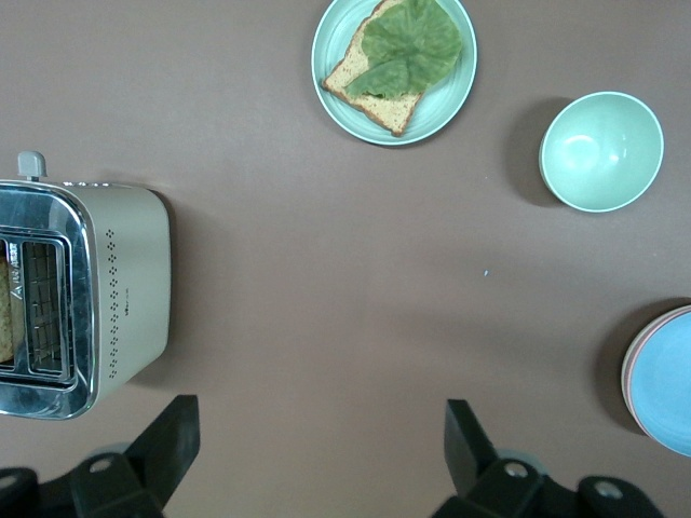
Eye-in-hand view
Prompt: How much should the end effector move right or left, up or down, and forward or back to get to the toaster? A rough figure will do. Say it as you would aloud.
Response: Left by two hundred forty-nine millimetres, up by fifty-six millimetres, forward by two hundred forty-eight millimetres.

